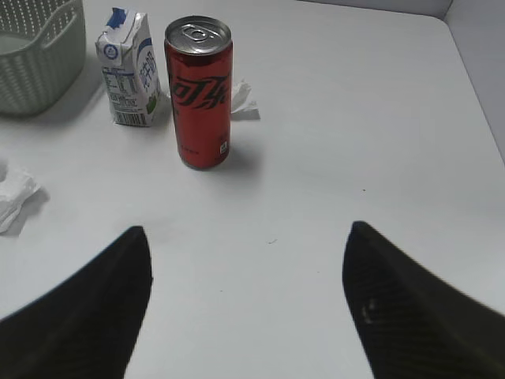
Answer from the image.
[request] What is the remaining forward travel for the fingers to reach the basket at <46, 65> in centimetres? Reply in plain English.
[reply] Something like 29.9 cm.
[request] The basket at <46, 65>: left or right of the hand? Reply in plain English.
[reply] Left.
[request] Looking through the gripper camera, what's the vertical distance between the gripper's aim line and the basket at <46, 65> in centimetres? Reply in plain English.
[reply] Nudge it 1.3 cm up.
